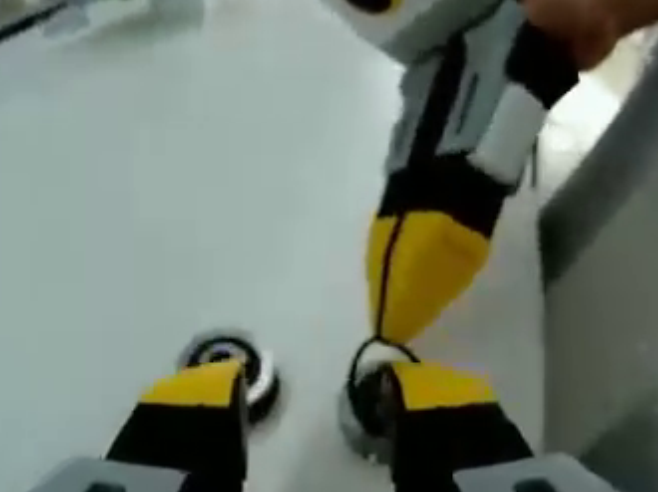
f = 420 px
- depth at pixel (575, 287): 8.4in
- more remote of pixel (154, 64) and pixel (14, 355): pixel (154, 64)
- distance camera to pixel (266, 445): 6.2in
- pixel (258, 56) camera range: 17.4in
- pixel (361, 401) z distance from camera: 6.1in
